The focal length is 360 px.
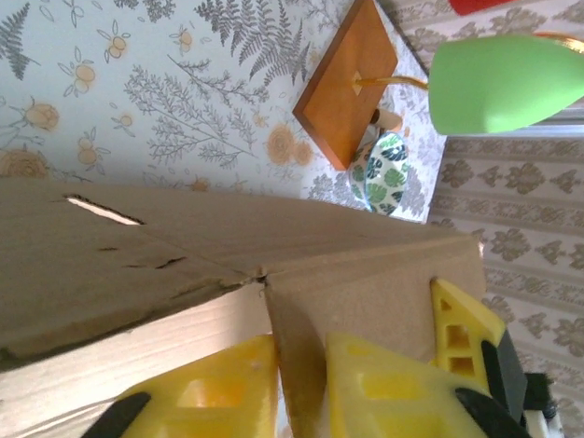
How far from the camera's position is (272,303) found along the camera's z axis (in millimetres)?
88

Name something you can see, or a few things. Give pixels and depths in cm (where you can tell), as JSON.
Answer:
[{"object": "little leaf-pattern bowl", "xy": [382, 175], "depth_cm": 57.0}, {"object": "green glass", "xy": [507, 82]}]

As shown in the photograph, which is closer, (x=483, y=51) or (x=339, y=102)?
(x=483, y=51)

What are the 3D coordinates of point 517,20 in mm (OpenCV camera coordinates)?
(325, -286, 513)

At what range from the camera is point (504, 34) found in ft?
0.920

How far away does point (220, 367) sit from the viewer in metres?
0.073

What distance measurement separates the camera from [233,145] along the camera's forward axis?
1.243 feet

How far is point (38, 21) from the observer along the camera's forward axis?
0.802ft

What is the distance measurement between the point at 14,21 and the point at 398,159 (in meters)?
0.471

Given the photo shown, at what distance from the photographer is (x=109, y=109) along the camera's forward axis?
285mm

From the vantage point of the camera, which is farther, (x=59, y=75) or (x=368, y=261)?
(x=59, y=75)

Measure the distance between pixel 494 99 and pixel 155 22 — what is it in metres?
0.283

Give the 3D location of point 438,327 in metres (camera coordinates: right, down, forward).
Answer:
(0.067, 0.050, 0.164)

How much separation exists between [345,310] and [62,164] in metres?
0.252

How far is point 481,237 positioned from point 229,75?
0.631 metres

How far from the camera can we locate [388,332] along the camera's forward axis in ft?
0.429

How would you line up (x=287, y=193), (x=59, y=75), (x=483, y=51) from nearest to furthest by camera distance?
1. (x=59, y=75)
2. (x=483, y=51)
3. (x=287, y=193)

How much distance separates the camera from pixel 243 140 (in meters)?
0.387
